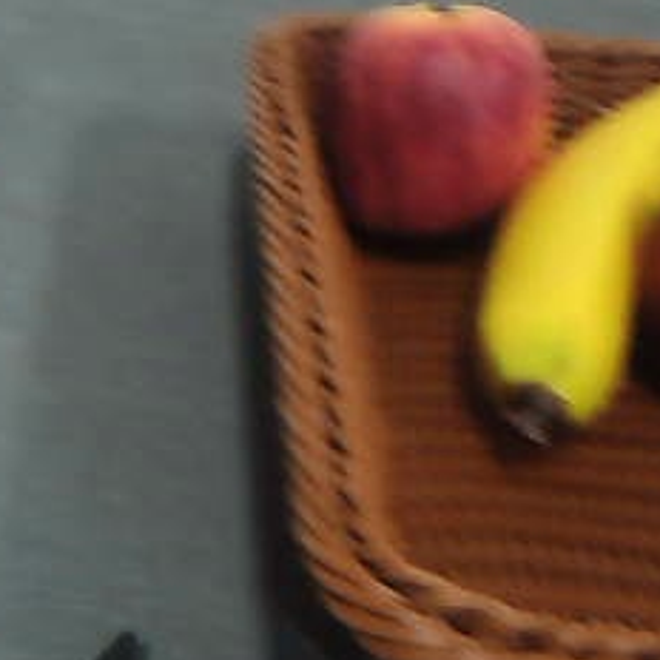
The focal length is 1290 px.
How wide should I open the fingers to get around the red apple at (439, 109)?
2.7 in
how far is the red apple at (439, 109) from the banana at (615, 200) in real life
2.2 in
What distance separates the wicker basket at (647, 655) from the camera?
8.1 in
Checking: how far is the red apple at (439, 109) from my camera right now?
14.7 in
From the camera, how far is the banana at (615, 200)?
14.4 in
